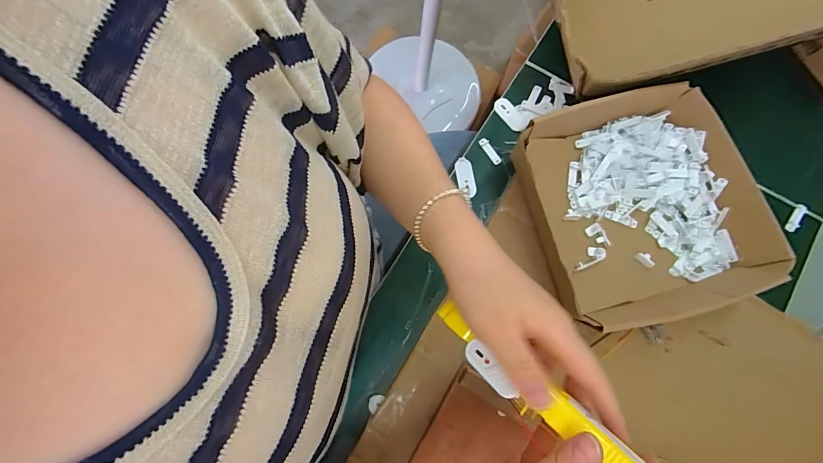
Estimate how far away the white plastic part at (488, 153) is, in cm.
48.5
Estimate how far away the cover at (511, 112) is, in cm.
49.8
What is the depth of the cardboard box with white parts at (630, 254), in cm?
43.0
